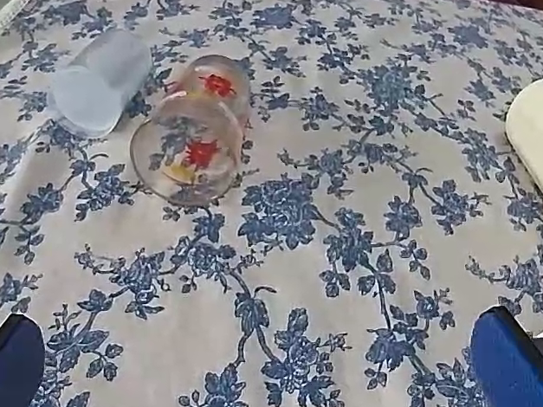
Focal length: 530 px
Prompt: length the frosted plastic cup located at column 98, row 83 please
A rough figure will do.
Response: Approx. 4 inches.

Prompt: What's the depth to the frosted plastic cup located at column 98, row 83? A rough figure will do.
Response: Approx. 14 inches.

